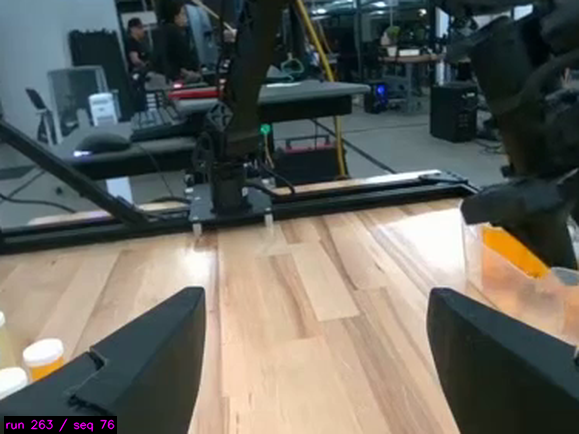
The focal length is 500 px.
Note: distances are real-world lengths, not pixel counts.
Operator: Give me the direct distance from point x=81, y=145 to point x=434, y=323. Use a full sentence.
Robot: Taking depth into account, point x=81, y=145 and point x=434, y=323 are 113.9 centimeters apart.
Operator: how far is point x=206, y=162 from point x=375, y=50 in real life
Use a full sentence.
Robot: A string stretched from point x=375, y=50 to point x=206, y=162 would measure 449.4 centimeters.
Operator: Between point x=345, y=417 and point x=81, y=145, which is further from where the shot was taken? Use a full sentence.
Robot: Of the pair point x=81, y=145 and point x=345, y=417, the one farther out is point x=81, y=145.
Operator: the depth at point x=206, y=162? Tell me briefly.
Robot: Measured from the camera, point x=206, y=162 is 74.0 centimeters away.
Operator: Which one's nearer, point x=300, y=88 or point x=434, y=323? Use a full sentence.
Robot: Comparing point x=300, y=88 and point x=434, y=323, the smaller distance from the camera belongs to point x=434, y=323.
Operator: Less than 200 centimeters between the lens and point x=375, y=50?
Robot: no
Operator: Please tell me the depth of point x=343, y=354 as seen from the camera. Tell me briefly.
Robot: The range from the camera to point x=343, y=354 is 42.6 centimeters.
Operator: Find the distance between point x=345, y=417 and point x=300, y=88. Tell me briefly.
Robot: The estimated distance from point x=300, y=88 to point x=345, y=417 is 112.7 centimeters.
